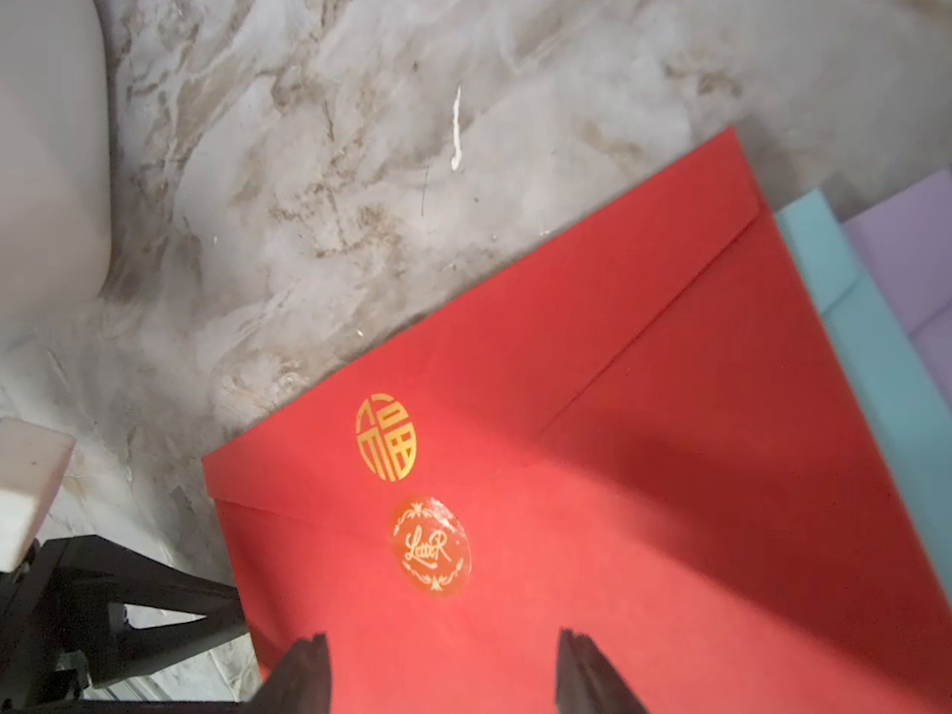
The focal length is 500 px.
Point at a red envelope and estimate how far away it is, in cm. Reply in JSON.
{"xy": [596, 455], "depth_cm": 12.2}
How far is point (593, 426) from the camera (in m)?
0.122
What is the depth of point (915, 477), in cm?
9.6
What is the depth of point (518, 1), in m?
0.117
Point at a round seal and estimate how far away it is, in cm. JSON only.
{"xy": [431, 539], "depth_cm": 15.3}
